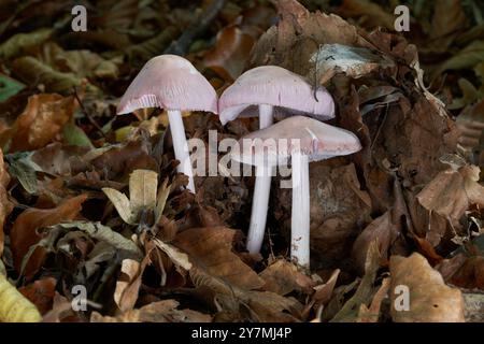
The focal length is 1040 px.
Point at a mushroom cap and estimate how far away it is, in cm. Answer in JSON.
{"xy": [295, 142], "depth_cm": 36.3}
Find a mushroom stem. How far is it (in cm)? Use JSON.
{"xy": [260, 191], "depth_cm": 40.1}
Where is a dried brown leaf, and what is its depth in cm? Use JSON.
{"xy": [217, 255], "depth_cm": 37.8}
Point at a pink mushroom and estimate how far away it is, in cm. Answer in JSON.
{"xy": [270, 98], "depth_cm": 37.6}
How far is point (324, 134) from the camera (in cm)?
36.7
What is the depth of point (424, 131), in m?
0.40
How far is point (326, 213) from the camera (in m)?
0.41
